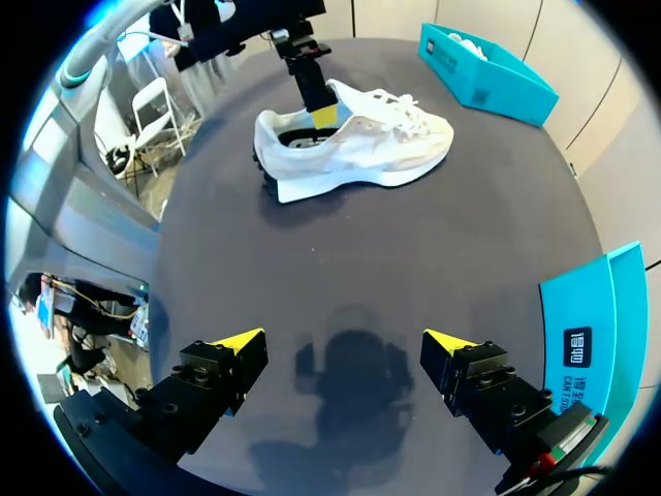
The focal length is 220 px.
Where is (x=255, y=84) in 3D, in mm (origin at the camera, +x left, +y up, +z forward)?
(253, 482, 436)

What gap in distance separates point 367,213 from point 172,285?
0.321m

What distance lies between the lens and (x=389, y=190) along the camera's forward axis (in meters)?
0.291

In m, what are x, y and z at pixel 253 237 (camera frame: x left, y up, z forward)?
(0.126, 0.024, 0.280)

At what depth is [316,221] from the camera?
11.08 inches

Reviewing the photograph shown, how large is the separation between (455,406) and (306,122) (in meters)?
0.322

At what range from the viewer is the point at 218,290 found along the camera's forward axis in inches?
10.19

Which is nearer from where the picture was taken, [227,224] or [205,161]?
[227,224]

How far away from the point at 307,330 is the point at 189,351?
0.605ft

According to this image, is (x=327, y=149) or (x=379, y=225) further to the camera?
(x=379, y=225)

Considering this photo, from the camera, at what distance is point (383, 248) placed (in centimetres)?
26.5

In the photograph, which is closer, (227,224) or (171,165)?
(227,224)

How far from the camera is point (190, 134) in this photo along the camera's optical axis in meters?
1.513

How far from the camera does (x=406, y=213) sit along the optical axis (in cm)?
27.9

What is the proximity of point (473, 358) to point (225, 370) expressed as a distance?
9.6cm

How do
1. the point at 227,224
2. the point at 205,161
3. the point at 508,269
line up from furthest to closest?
1. the point at 205,161
2. the point at 227,224
3. the point at 508,269

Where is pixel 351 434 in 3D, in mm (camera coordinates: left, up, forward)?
(-8, -216, 195)

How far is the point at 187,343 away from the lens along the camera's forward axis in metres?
0.236

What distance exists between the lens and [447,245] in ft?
0.858

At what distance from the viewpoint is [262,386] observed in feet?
0.714

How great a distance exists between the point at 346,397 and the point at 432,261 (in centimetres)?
19.4

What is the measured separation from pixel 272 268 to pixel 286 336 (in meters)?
0.087

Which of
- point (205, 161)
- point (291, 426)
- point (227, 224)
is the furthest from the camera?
point (205, 161)
